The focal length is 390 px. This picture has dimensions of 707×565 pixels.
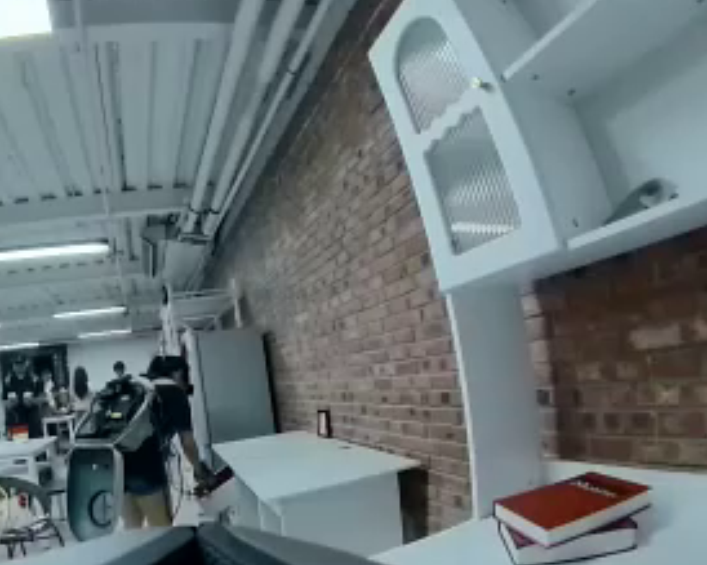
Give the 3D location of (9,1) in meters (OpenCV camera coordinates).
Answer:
(-0.963, -0.969, 0.794)

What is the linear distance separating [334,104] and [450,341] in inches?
42.24

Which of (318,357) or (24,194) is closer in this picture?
(318,357)

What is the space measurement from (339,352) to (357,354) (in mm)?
144

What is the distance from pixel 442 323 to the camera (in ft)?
4.056

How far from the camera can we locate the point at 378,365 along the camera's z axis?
4.983 feet

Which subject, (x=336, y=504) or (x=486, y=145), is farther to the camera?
(x=336, y=504)

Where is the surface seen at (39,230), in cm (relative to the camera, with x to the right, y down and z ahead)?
(-258.0, -53.6, 260.5)

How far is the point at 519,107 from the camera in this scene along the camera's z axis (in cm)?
66.2

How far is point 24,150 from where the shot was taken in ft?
6.071

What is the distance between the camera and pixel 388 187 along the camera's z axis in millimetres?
1409

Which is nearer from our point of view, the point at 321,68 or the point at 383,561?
the point at 383,561

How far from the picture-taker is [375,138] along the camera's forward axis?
4.722 ft

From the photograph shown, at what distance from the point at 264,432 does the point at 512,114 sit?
7.028 feet

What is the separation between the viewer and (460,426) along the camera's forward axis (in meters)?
1.168

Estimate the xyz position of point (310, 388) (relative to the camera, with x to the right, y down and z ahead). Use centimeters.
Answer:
(-20.2, 54.6, 200.9)

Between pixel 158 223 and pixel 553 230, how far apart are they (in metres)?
3.342

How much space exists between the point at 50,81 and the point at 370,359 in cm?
204.7

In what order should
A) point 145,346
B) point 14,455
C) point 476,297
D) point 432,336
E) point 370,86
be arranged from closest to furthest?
point 476,297, point 432,336, point 370,86, point 14,455, point 145,346

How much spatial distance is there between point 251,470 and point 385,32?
142.5 centimetres

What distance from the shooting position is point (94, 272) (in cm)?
309.1

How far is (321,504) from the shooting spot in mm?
1092

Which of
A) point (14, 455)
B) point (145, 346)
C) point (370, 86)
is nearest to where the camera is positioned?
point (370, 86)
